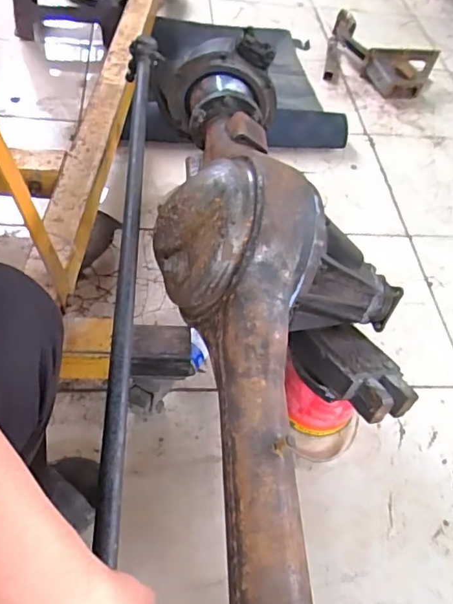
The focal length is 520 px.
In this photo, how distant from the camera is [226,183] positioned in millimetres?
627

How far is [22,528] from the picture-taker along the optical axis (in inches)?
11.72

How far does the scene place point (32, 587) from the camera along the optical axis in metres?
0.287

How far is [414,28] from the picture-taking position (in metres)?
1.578

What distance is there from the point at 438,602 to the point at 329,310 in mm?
450

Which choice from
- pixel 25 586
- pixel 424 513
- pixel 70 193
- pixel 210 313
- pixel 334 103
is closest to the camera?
pixel 25 586

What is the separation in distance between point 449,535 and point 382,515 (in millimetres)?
103

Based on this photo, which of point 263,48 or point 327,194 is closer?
point 263,48

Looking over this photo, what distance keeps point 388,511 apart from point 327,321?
32.5cm

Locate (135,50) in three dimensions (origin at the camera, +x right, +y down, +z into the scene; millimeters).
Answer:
(-151, -418, 855)

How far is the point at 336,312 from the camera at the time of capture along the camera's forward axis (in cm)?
74.6

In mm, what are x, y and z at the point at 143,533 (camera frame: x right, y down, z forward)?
(-125, 346, 772)

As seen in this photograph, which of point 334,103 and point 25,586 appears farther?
point 334,103

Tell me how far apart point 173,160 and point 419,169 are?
603mm

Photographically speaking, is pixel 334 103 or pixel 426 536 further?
pixel 334 103

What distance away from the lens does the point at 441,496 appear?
2.763 ft

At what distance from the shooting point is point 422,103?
1.395 meters

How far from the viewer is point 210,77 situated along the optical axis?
0.872 meters

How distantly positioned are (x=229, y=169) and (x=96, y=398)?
18.77 inches

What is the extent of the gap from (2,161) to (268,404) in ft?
1.394

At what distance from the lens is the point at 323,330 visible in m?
0.780

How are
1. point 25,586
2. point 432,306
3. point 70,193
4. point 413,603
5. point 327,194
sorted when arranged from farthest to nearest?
point 327,194
point 432,306
point 70,193
point 413,603
point 25,586

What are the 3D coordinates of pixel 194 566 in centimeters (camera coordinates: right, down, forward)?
(-4.7, 38.5, 75.3)
